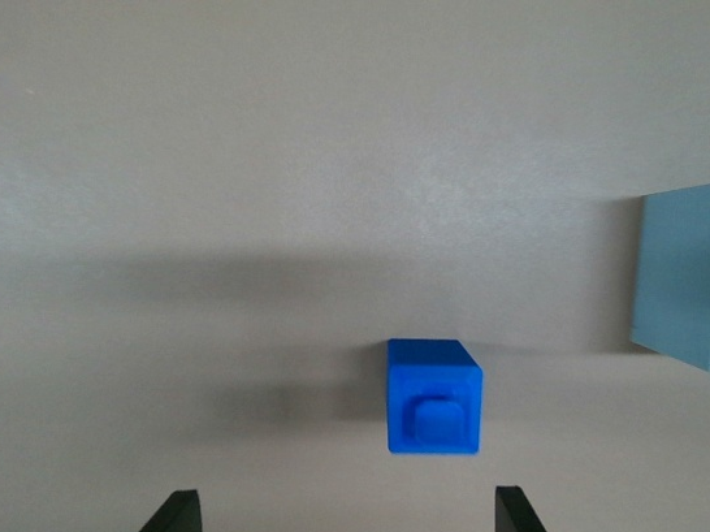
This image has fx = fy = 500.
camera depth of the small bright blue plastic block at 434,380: 0.244 m.
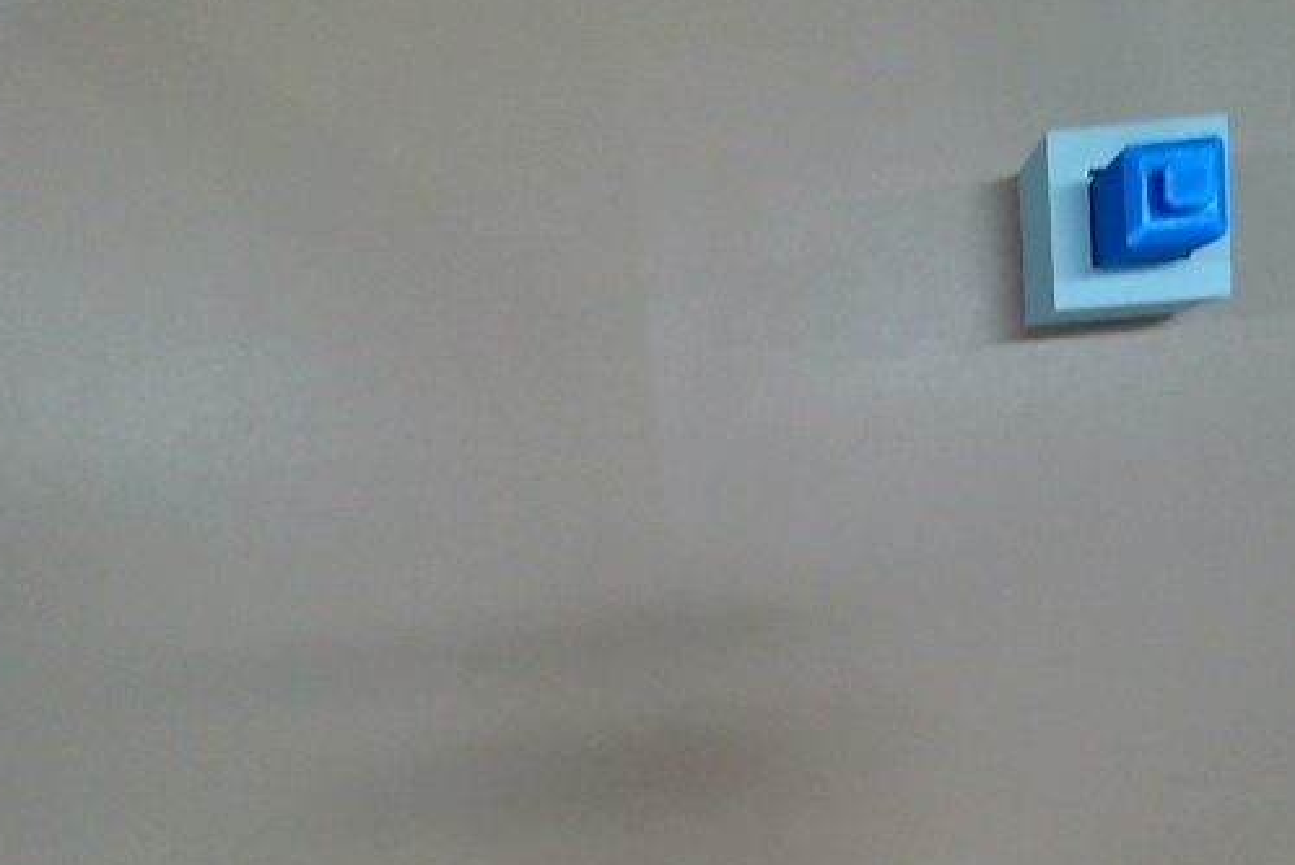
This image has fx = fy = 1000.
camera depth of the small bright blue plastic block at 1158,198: 0.472 m.
